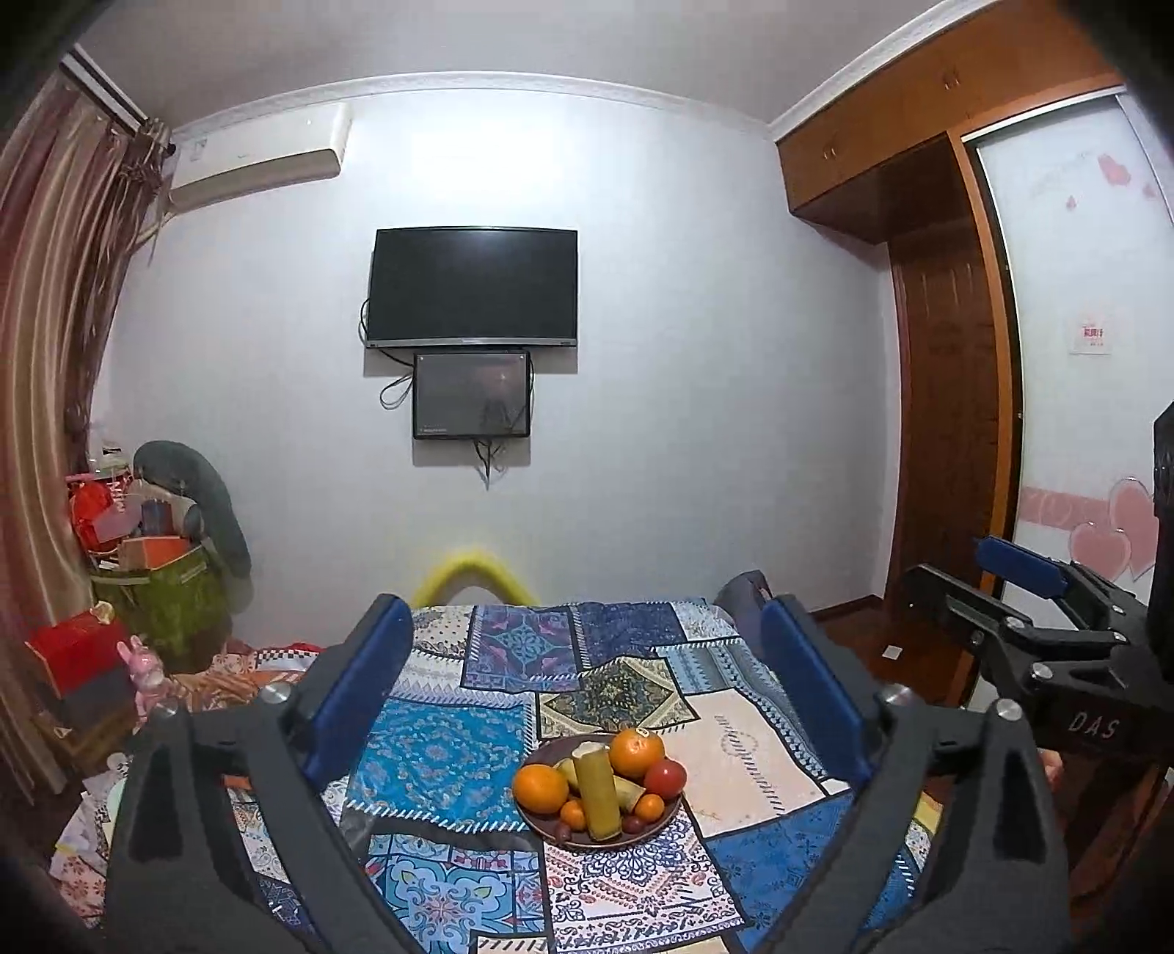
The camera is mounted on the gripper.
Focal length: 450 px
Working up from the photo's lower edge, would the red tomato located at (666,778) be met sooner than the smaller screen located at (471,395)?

yes

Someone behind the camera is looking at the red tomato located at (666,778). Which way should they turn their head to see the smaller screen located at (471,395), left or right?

left

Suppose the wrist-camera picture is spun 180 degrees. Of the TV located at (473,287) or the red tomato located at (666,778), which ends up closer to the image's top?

the red tomato

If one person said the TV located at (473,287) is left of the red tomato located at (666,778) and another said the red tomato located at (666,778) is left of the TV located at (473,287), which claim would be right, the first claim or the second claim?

the first claim

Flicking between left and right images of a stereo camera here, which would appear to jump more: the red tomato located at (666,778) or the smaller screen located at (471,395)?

the red tomato

